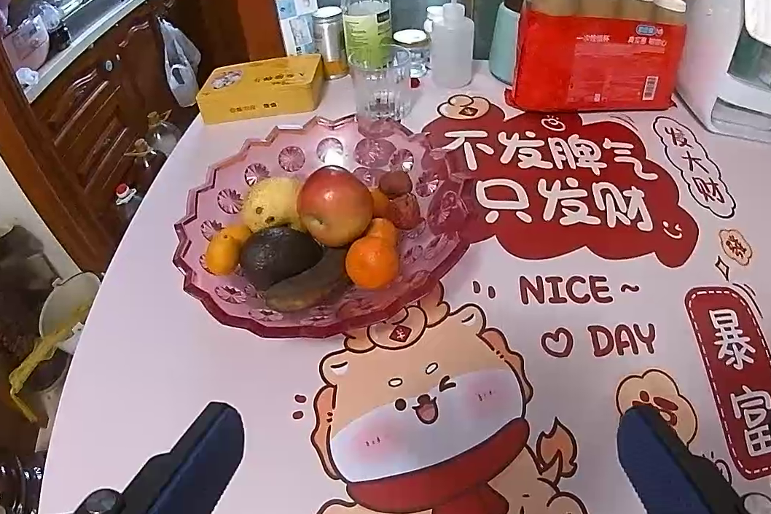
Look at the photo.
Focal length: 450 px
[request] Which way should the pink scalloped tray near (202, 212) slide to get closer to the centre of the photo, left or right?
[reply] right
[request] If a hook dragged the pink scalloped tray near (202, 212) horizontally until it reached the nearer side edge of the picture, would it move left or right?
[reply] left
